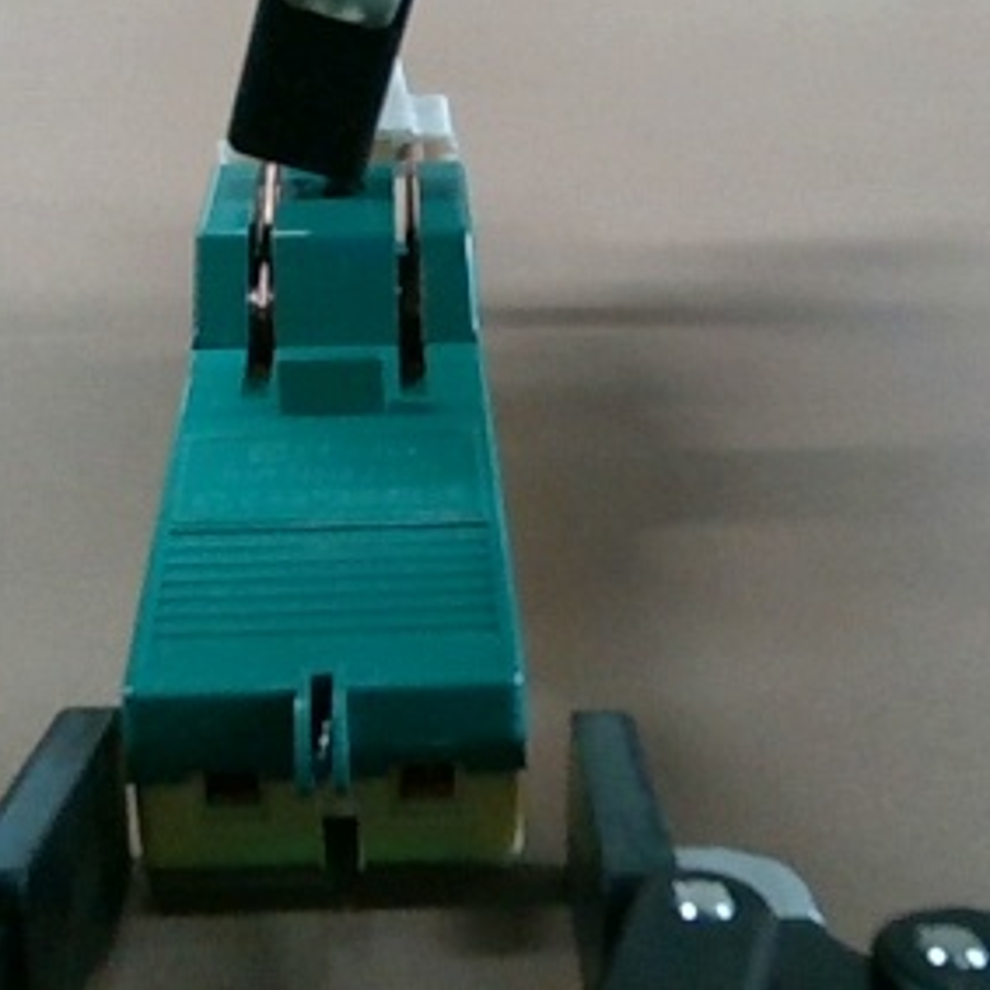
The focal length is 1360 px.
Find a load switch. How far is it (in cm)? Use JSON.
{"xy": [330, 571], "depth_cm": 15.9}
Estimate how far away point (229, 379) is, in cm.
19.4
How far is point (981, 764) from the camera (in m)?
0.172
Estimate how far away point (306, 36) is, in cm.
19.3
